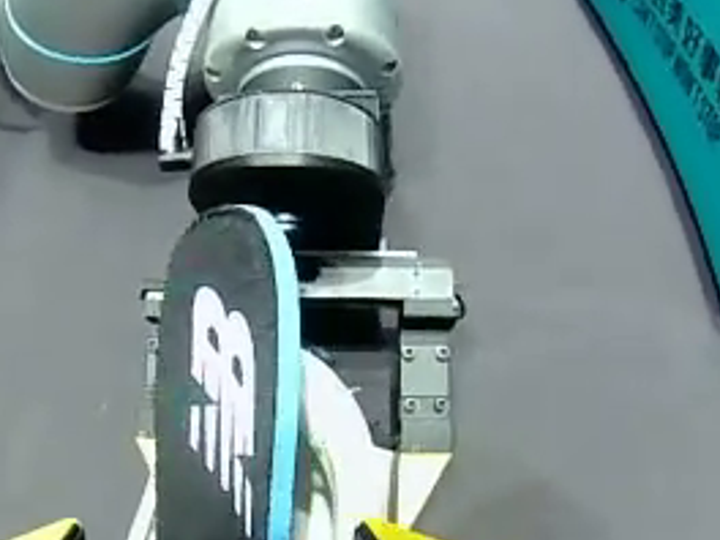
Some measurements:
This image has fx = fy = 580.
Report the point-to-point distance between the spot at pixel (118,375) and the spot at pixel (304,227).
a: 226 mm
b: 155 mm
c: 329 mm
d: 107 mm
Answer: b
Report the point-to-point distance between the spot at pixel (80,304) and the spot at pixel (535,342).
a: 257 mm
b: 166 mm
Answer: a
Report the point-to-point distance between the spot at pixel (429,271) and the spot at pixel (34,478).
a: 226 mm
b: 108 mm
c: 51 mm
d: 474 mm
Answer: a
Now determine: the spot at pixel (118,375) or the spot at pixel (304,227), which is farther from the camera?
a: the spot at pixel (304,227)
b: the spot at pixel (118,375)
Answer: b
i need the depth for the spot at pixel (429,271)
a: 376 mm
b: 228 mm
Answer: b
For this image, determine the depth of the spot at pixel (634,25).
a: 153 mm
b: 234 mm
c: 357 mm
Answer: c
